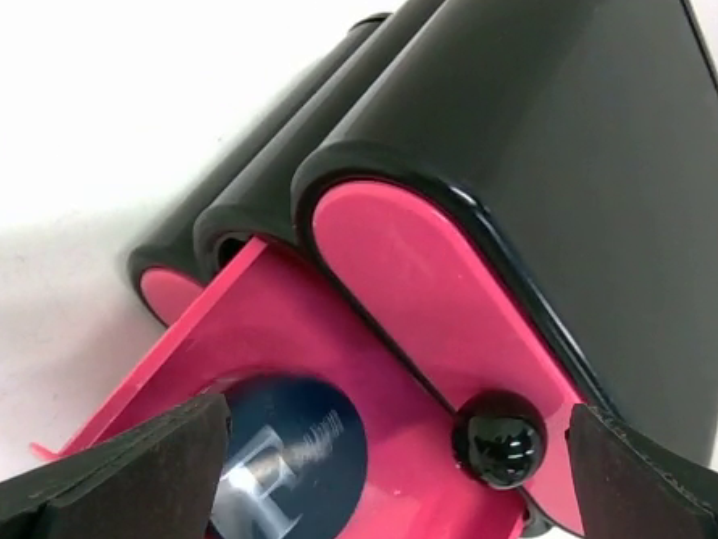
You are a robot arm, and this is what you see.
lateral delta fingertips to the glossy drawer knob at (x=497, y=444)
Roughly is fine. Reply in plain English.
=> 1 inch right, more or less.
